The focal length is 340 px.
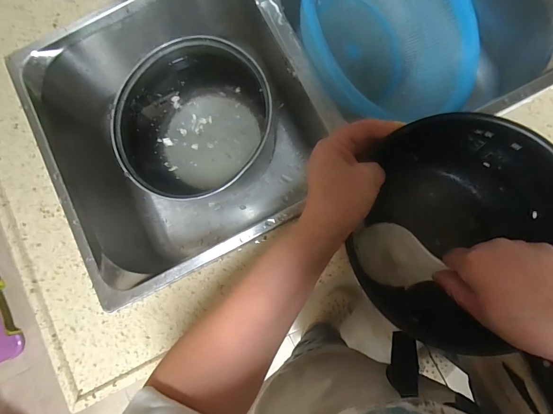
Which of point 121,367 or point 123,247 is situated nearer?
point 121,367

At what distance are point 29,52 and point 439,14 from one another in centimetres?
61.3

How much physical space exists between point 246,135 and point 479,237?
0.385m

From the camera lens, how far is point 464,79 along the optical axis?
0.519m

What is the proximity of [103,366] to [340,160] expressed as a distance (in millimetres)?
376

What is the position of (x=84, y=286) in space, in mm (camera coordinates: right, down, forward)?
(-242, 100, 432)

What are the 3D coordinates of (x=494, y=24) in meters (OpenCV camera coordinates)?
(0.322, -0.271, 0.506)

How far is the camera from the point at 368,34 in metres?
0.563

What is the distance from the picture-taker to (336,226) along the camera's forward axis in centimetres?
27.2

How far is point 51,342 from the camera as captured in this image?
16.59 inches

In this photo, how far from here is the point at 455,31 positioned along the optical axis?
53.8cm

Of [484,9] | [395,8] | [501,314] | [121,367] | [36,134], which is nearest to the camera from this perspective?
[501,314]

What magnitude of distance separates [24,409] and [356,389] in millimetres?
1615

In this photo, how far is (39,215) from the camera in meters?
0.450

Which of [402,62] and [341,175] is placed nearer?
[341,175]

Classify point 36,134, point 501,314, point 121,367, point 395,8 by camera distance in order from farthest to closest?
point 395,8, point 36,134, point 121,367, point 501,314

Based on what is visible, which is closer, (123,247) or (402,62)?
(123,247)

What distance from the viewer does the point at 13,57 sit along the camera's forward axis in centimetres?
47.7

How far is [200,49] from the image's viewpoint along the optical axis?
1.699 ft

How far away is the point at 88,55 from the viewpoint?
510 millimetres

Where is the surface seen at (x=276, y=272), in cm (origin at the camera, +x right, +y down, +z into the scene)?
(0.0, 5.1, 26.7)

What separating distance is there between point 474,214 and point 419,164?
0.083 meters

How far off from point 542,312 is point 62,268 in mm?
504
